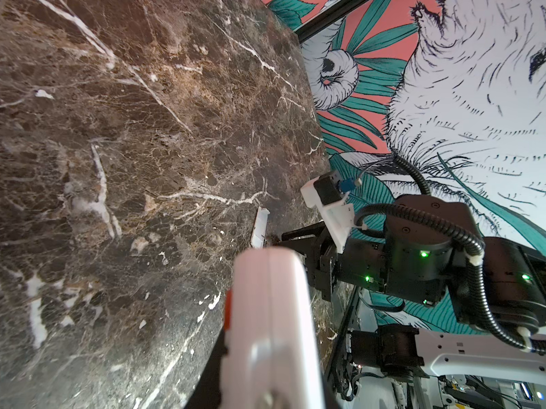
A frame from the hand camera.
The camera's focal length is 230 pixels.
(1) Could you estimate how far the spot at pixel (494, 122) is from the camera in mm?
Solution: 580 millimeters.
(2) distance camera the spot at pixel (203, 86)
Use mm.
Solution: 293 millimeters.
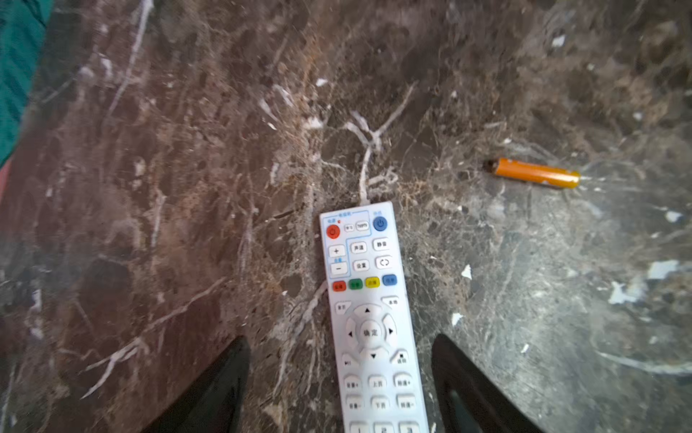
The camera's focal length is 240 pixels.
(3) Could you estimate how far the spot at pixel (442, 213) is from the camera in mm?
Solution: 162 millimeters.
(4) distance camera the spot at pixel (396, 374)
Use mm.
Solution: 142 millimeters.
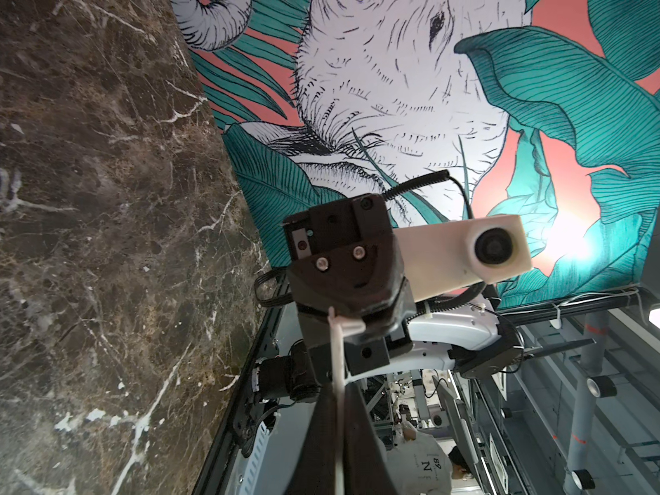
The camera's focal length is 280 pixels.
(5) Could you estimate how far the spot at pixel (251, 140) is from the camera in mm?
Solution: 644 millimeters.
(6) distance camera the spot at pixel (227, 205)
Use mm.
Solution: 544 millimeters.
